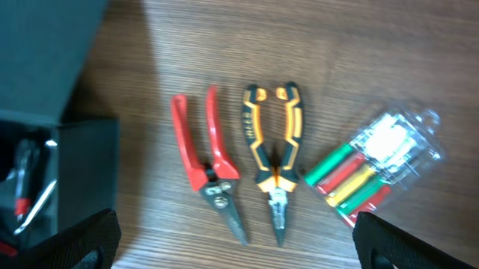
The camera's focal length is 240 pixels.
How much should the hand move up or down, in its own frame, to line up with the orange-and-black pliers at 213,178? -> down by 7.3 cm
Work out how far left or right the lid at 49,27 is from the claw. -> left by 16.0 cm
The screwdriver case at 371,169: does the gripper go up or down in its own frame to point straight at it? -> down
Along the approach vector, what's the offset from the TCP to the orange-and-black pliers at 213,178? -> about 13.3 cm
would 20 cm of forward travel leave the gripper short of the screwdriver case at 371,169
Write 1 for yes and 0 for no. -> 0
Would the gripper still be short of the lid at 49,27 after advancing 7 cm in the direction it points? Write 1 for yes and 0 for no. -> 1
